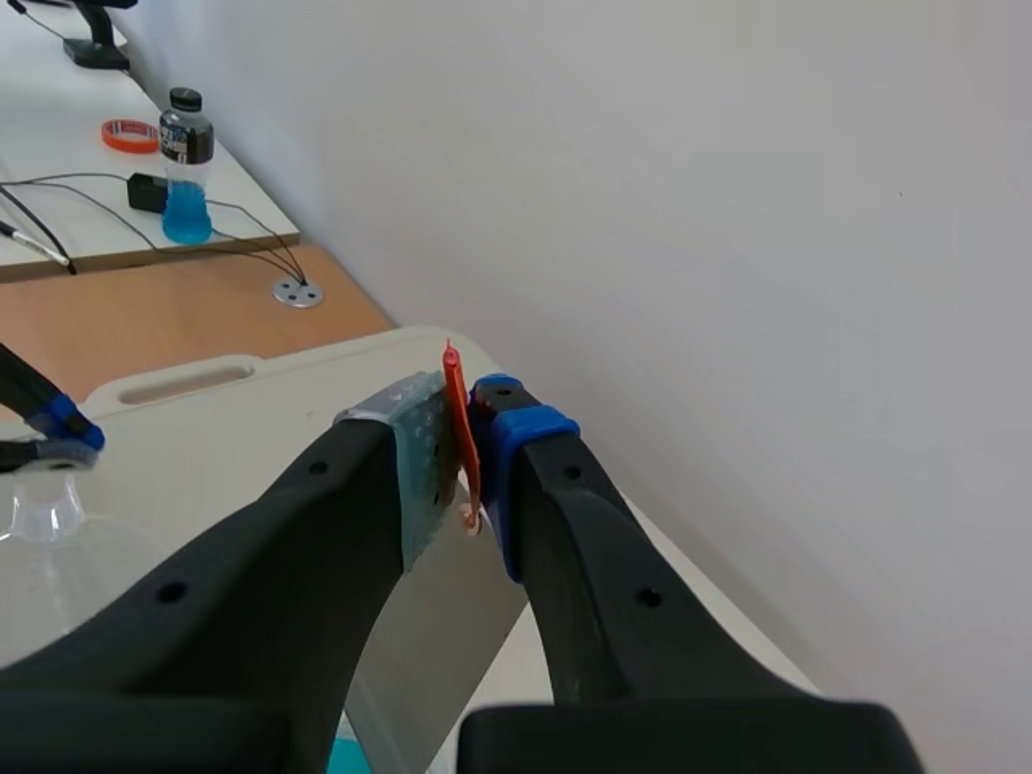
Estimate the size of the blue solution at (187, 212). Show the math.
Physical span ≈ 9.2 cm
Edge pixels: (187, 183), (187, 244)
Span in pixels = 244 - 183 = 61 px
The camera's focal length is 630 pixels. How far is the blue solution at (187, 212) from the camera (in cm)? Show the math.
Distance = focal length · physical span / span in pixels = 630 · 9.2 / 61 = 95.0 cm
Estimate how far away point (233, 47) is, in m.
1.128
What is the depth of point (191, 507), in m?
0.427
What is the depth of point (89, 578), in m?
0.315
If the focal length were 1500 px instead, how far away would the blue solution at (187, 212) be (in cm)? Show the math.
Distance = focal length · physical span / span in pixels = 1500 · 9.2 / 61 = 226.2 cm
